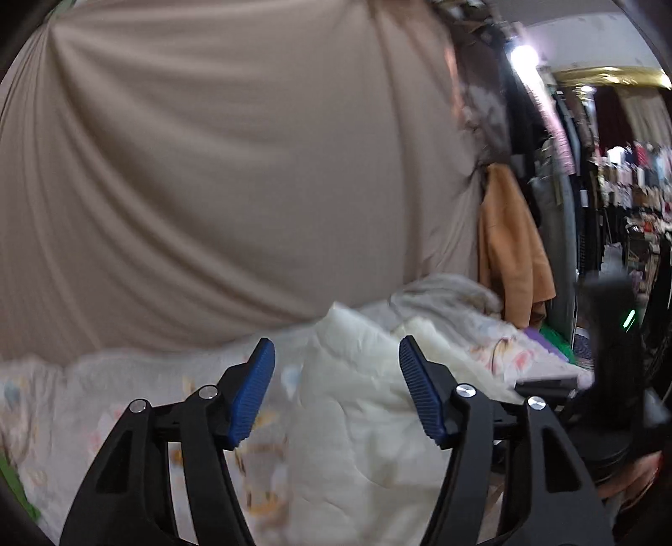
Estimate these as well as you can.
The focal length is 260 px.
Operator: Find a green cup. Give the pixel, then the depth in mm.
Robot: green cup not found
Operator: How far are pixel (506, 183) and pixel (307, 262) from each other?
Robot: 690 mm
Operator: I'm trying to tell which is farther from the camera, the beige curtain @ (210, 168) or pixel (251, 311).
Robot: pixel (251, 311)
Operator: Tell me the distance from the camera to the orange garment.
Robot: 685 mm
